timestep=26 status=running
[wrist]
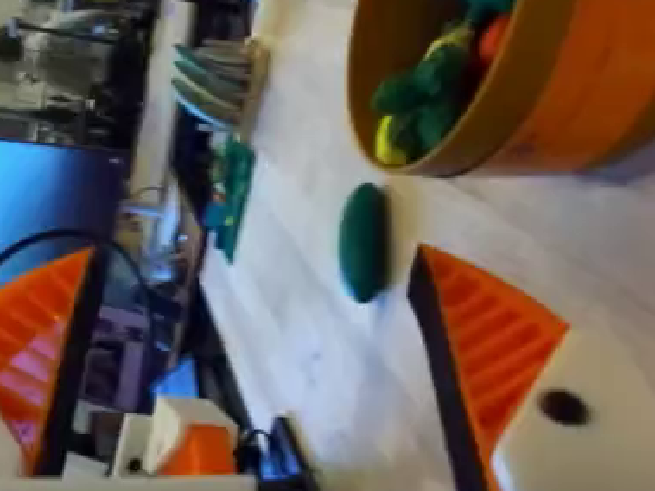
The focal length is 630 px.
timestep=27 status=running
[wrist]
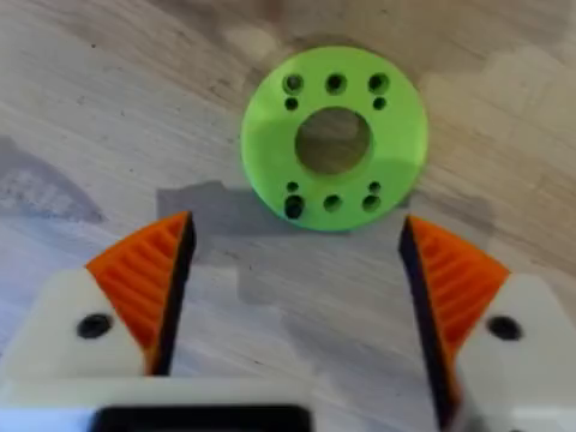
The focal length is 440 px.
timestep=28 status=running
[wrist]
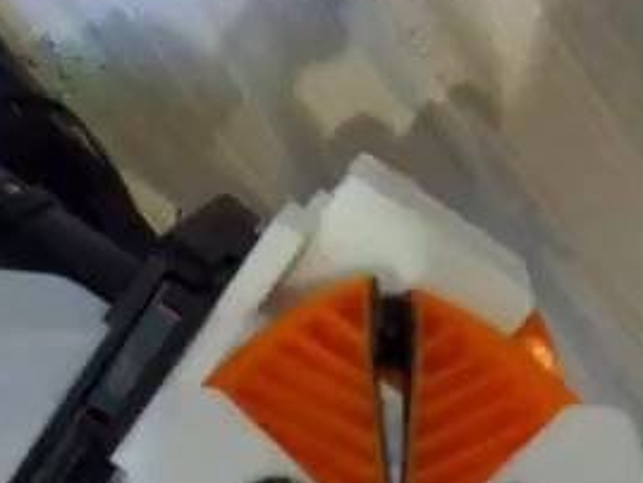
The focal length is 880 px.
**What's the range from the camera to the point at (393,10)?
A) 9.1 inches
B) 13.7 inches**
B

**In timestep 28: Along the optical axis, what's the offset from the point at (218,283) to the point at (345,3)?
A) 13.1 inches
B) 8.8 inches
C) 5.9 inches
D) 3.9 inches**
C

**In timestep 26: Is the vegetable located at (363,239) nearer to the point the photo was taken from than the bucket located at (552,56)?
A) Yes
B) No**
B

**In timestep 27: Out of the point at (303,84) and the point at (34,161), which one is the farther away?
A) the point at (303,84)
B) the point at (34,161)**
B

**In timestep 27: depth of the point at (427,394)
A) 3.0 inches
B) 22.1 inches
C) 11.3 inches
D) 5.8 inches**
C

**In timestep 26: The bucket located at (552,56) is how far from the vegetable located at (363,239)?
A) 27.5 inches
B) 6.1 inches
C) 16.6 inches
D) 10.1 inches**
D

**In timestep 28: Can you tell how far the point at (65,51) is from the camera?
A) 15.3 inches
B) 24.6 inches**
A

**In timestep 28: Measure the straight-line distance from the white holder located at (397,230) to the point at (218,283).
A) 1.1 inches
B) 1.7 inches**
B

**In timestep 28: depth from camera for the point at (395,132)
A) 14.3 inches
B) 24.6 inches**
A

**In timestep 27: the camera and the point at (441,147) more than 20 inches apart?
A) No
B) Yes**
A

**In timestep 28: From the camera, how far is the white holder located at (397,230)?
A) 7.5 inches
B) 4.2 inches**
A

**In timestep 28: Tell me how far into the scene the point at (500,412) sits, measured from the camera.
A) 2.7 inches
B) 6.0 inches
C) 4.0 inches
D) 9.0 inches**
B

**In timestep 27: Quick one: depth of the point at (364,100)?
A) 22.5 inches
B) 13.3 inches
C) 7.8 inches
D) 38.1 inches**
C

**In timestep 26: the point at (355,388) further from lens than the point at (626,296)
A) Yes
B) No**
A

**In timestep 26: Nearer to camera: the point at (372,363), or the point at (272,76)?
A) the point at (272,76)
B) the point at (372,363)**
B

